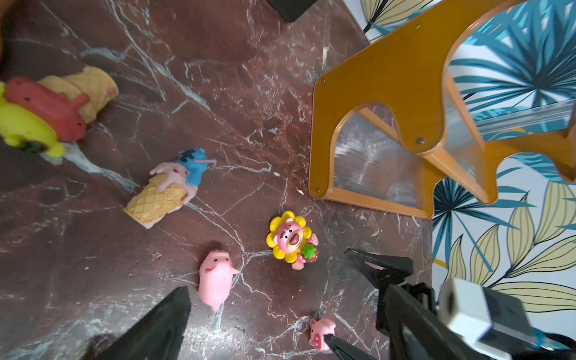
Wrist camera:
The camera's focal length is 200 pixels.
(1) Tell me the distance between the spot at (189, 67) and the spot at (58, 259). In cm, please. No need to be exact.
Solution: 19 cm
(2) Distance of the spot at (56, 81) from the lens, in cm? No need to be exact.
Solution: 13 cm
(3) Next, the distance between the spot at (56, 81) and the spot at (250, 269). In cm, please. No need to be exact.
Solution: 22 cm
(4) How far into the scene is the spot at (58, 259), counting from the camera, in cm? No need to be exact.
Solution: 14 cm
